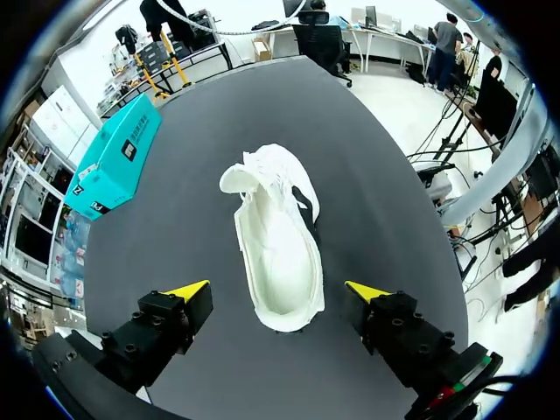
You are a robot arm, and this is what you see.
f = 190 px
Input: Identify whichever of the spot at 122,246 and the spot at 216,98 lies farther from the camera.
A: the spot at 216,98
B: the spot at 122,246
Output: A
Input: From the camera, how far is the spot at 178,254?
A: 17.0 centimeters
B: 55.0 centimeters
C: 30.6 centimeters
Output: C
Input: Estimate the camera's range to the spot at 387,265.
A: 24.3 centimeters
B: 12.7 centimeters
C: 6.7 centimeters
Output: A
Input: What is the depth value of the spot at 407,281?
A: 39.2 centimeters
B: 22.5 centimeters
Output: B
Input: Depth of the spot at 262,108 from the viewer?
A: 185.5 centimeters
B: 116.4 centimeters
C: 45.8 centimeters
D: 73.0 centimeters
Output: C
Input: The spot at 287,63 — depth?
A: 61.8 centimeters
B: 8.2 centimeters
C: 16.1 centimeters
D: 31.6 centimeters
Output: A
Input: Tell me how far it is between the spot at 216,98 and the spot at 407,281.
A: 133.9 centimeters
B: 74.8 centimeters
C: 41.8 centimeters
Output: B
